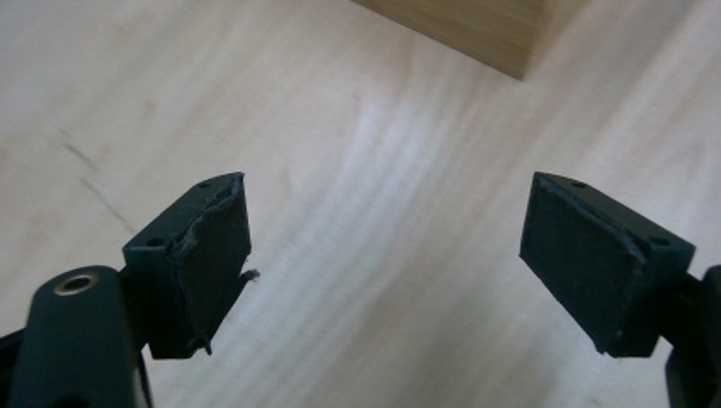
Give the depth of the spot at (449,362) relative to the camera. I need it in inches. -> around 5.1 in
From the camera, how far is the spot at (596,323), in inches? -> around 2.4 in
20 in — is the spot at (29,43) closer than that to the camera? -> yes
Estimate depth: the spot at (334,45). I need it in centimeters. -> around 19.3 cm
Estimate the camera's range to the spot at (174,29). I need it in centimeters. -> around 22.3 cm
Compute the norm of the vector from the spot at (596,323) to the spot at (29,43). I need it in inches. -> around 13.6 in
